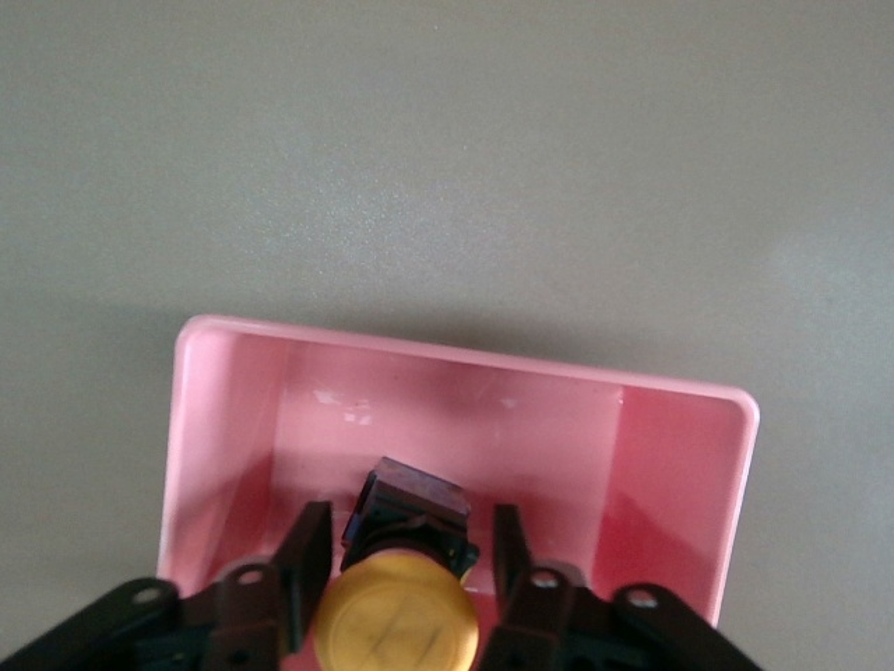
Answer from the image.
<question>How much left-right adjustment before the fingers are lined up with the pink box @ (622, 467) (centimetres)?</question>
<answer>For the pink box @ (622, 467): 7.4 cm to the right.</answer>
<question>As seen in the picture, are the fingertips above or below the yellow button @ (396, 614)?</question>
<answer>The fingertips appear above the yellow button @ (396, 614) in the picture.</answer>
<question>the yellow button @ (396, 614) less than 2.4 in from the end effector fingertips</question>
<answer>yes</answer>
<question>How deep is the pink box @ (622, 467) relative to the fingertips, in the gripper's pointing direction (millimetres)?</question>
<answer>34 mm along the approach axis.</answer>
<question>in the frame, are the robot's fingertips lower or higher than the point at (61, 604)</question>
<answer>In the frame, the robot's fingertips appear higher than the point at (61, 604).</answer>
